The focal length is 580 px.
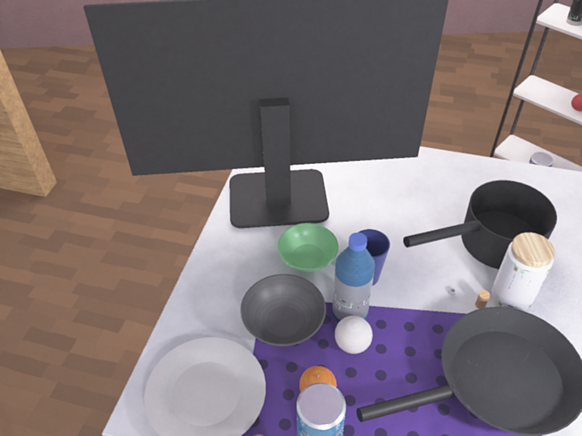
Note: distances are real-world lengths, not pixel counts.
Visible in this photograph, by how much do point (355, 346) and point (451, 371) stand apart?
0.173m

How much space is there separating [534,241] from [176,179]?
1990mm

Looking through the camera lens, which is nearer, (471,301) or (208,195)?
(471,301)

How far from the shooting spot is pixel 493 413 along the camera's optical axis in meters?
0.971

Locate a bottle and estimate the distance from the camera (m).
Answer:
[353, 280], 0.985 m

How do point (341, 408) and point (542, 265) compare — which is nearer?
point (341, 408)

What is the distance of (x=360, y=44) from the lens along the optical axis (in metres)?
1.048

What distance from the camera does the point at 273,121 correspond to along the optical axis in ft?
3.693

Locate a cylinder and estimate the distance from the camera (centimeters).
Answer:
(482, 299), 109.4 centimeters

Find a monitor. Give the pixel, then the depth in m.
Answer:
[268,91], 1.105 m

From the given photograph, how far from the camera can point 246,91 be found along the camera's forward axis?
3.615 ft

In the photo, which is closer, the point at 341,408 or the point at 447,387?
the point at 341,408

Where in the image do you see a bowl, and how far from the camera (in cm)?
(283,309), 111.6 cm

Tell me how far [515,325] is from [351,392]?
33.0 centimetres

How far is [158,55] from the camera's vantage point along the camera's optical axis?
1.031m

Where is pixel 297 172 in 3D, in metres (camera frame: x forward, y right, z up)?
(1.370, 0.016, 0.107)

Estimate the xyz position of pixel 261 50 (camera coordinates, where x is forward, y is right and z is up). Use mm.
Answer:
(1040, -53, 300)

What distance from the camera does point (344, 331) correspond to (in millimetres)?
1017

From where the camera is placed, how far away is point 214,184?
8.937 ft

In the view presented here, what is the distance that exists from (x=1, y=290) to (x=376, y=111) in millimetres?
1837

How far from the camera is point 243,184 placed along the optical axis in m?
1.345
